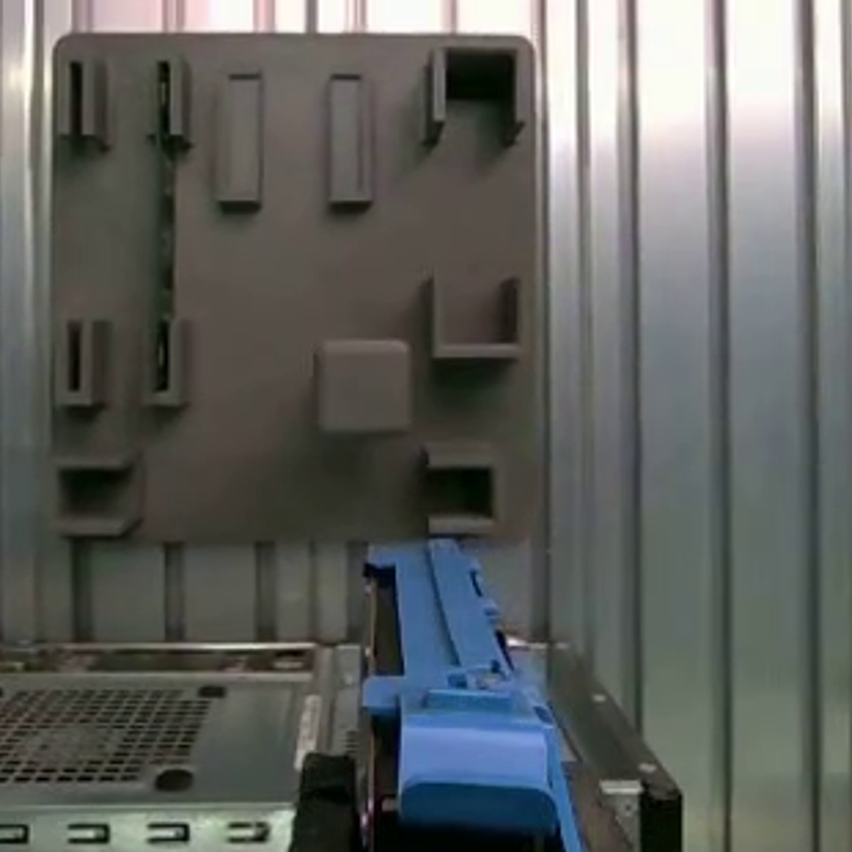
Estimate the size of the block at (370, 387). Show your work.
Physical span ≈ 2.8 cm
Edges: (317, 387), (410, 387)
Apparent span = 410 - 317 = 93 px
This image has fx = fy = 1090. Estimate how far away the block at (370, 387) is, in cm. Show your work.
Depth = focal length * physical span / apparent span = 1090 * 2.8 / 93 = 32.8 cm
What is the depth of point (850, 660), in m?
0.478
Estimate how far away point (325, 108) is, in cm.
46.0
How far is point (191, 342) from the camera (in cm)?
45.9
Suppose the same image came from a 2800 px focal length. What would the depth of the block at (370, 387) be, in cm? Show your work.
Depth = focal length * physical span / apparent span = 2800 * 2.8 / 93 = 84.3 cm
